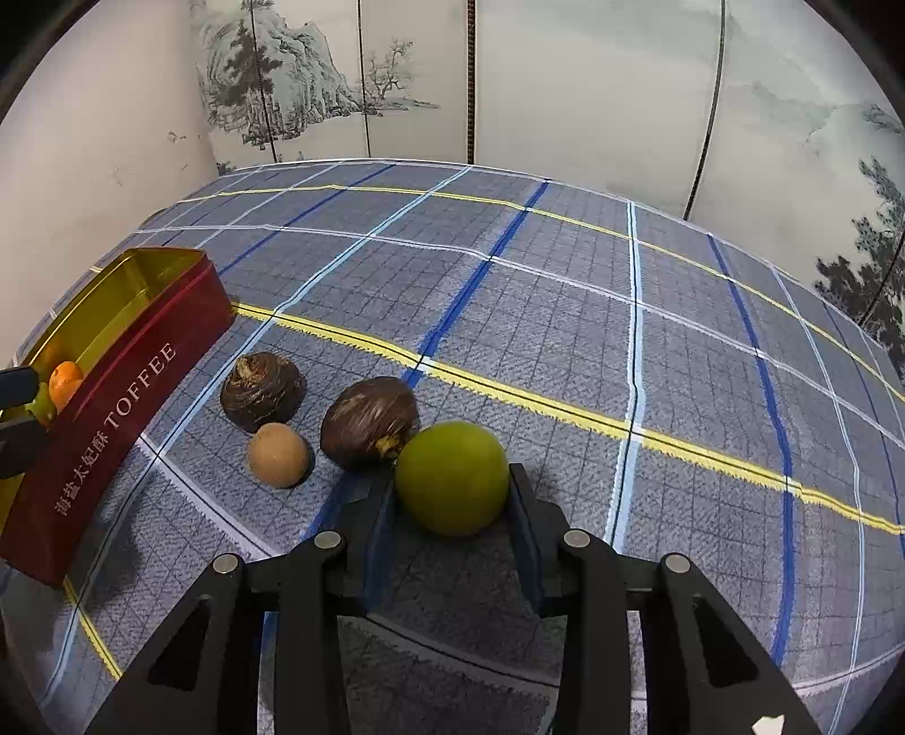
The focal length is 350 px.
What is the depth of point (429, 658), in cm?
8.6
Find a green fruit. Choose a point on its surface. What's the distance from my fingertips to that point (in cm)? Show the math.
Where the fingertips would meet: at (451, 479), depth: about 12.9 cm
Green fruit: at (453, 468), depth: about 9.5 cm
Forward = object depth - fingertip depth = 9.5 - 12.9 = -3.4 cm
Right of the fingertips: about 0.0 cm
Down from the fingertips: about -1.3 cm
Distance = sqrt(forward^2 + right^2 + down^2) = sqrt((-3.4)^2 + 0.0^2 + (-1.3)^2) = 3.6 cm
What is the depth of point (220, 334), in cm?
18.4
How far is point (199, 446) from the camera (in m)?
0.135
